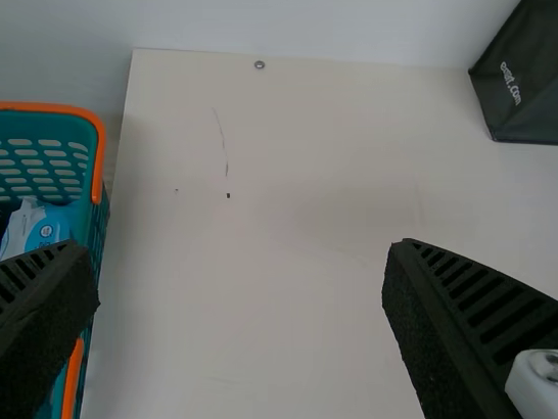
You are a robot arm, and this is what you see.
When the spot at pixel <160, 17> and the spot at pixel <92, 392> are compared by distance to the camera, the closer is the spot at pixel <92, 392>.
The actual distance between the spot at pixel <149, 386> and the spot at pixel <160, 17> is close to 42.3 cm.
Looking through the camera, the spot at pixel <536, 24> is about 47.4 cm away.
Between the spot at pixel <149, 386> and the spot at pixel <239, 113>, the lens is nearest to the spot at pixel <149, 386>.
Going straight from the spot at pixel <92, 392> to the spot at pixel <385, 33> covers 53.7 cm.
